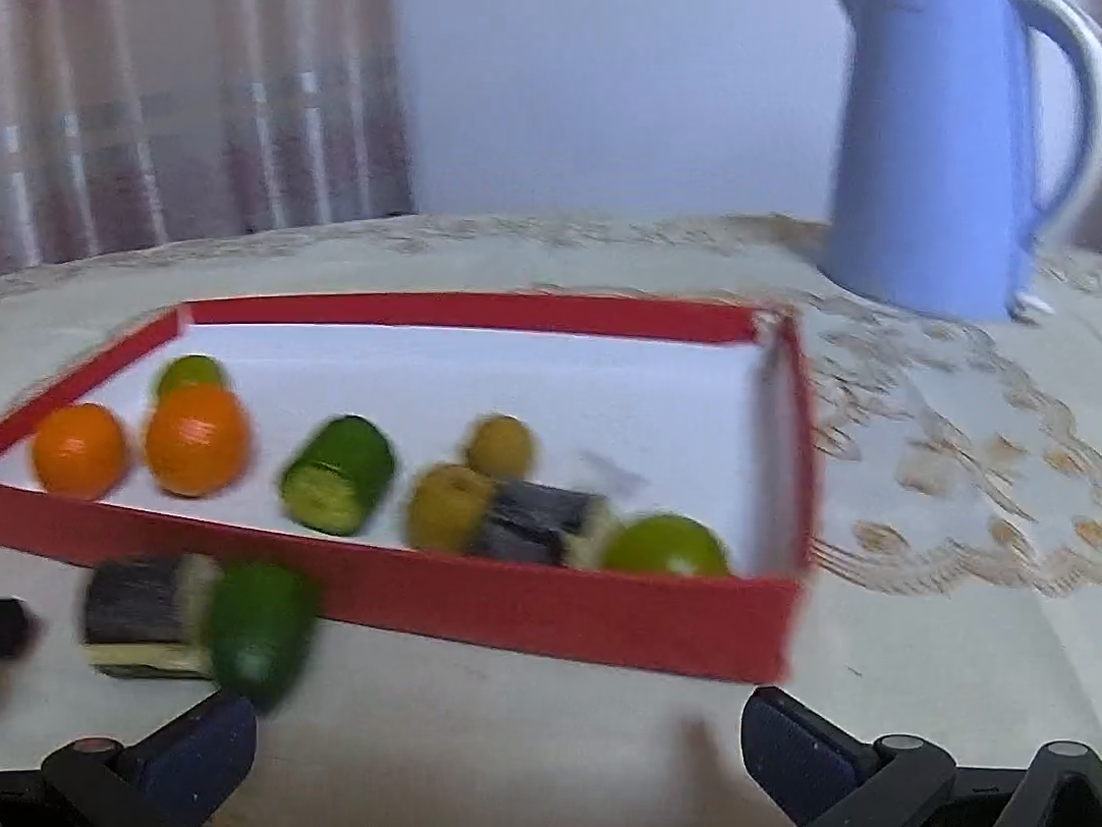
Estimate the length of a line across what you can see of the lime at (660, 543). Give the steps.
Physical span ≈ 2.8 cm
Edges: (610, 541), (722, 547)
Span in pixels = √((722 - 610)² + (547 - 541)²) = 112 px
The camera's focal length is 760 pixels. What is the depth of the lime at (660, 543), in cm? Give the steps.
Distance = focal length × physical span / span in pixels = 760 × 2.8 / 112 = 19.0 cm
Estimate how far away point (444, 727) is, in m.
0.180
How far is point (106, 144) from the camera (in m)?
0.894
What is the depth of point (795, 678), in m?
0.184
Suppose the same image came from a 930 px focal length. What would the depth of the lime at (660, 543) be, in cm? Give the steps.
Distance = focal length × physical span / span in pixels = 930 × 2.8 / 112 = 23.2 cm
